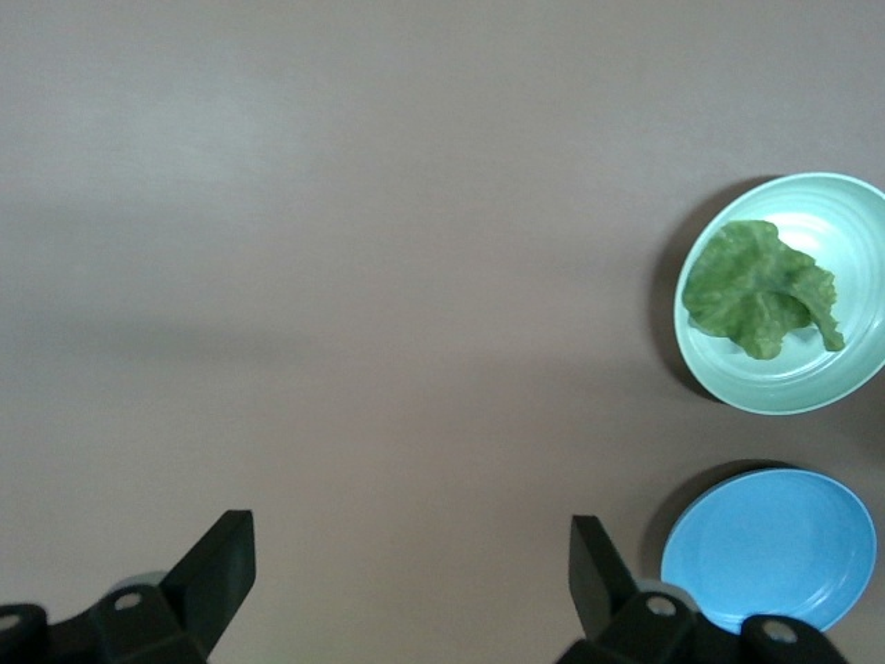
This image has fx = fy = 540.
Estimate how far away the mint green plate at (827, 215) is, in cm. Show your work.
Real size ≈ 19.6 cm
Opposite edges: (779, 179), (779, 414)
Size in pixels = 414 − 179 = 235 px
Distance from the camera = focal length × real size / size in pixels = 540 × 19.6 / 235 = 45.0 cm
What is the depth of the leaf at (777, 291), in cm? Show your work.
Real size ≈ 8.7 cm
Opposite edges: (735, 342), (808, 256)
Size in pixels = √((808 − 735)² + (342 − 256)²) = 113 px
Distance from the camera = focal length × real size / size in pixels = 540 × 8.7 / 113 = 41.6 cm
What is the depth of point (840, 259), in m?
0.444
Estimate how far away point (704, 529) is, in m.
0.503
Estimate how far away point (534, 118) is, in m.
0.419
